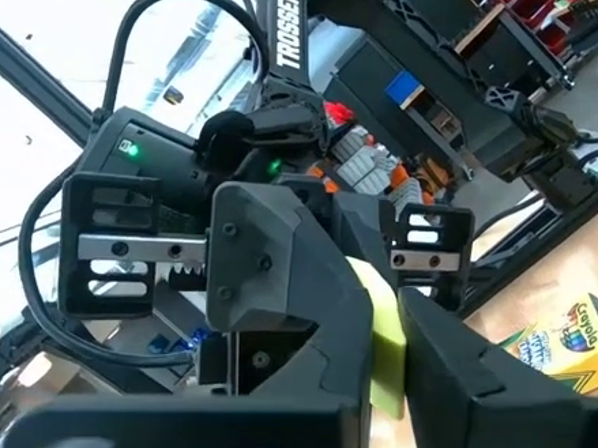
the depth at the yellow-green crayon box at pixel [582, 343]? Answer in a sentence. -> Its depth is about 30.5 cm.
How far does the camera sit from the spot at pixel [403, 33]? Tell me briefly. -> Around 45.2 cm.
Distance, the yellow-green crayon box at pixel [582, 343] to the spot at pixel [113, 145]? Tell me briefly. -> Approximately 34.0 cm.
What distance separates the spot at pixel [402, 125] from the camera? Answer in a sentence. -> I'd estimate 378.0 cm.
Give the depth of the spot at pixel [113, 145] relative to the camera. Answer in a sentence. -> The spot at pixel [113, 145] sits about 24.7 cm away.
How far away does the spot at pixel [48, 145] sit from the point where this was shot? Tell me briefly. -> About 362.3 cm from the camera.
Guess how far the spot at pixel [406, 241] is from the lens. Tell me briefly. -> Somewhere near 21.6 cm.
